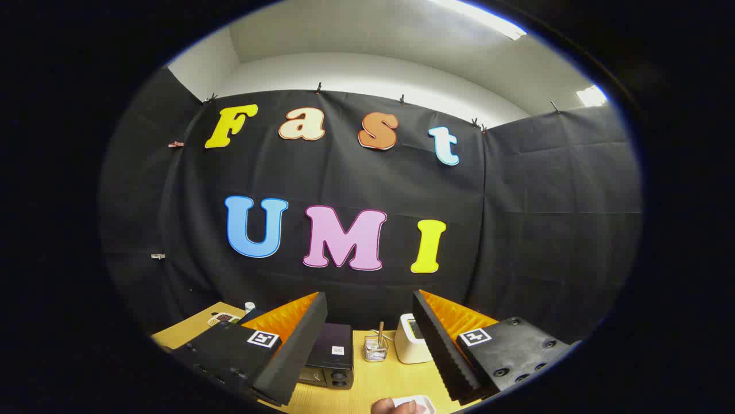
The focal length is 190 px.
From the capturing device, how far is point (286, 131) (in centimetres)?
78.6

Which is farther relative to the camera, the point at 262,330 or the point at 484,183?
the point at 484,183

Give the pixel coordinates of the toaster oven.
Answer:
[331,362]

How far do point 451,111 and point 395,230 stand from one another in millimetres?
1060

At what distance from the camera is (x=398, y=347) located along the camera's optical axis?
50.3cm

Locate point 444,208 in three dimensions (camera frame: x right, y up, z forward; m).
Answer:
(0.364, 0.036, 0.911)

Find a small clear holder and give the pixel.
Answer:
[376, 348]

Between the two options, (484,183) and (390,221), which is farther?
(484,183)

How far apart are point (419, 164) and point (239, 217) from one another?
93.6cm

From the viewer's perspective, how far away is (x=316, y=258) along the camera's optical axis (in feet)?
2.57

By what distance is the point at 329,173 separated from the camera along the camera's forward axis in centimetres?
81.4

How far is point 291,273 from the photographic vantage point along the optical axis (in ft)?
2.50

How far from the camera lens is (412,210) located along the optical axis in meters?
0.88

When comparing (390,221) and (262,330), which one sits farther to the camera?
(390,221)

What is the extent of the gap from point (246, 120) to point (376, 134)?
748 millimetres

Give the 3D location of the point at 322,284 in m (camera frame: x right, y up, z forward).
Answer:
(-0.229, -0.363, 0.782)

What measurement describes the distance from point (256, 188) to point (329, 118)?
52.9cm

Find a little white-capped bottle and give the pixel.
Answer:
[250,306]

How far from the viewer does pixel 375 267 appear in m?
0.83

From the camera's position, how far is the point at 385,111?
0.89 m

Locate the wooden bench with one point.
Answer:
(378, 379)

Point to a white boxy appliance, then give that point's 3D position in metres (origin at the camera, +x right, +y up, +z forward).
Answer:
(410, 340), at (0.113, -0.425, 0.430)
